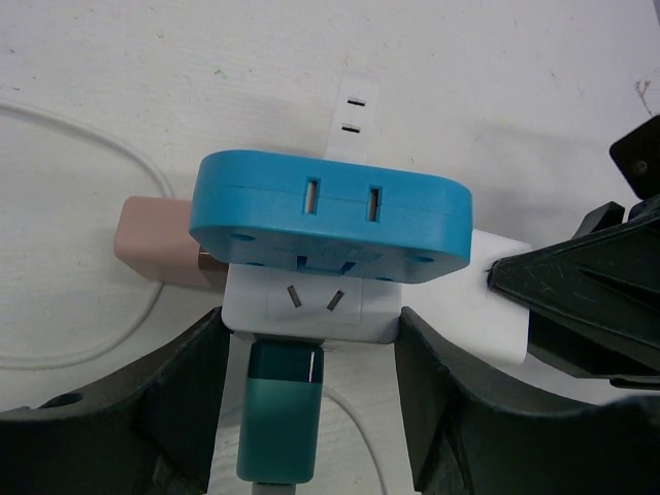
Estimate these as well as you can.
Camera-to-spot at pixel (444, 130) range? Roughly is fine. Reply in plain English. Roughly 29 centimeters from the viewpoint.
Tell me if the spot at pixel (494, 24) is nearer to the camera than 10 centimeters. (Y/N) N
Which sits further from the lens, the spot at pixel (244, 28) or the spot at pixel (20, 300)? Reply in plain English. That's the spot at pixel (244, 28).
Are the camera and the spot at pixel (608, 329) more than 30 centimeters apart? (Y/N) N
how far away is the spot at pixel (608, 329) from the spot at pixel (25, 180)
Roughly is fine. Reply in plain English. That's roughly 24 centimeters.
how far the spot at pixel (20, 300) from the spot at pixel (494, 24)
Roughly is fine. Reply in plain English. Estimated: 39 centimeters.
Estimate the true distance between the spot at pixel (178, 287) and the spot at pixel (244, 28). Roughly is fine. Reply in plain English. ~15 centimeters
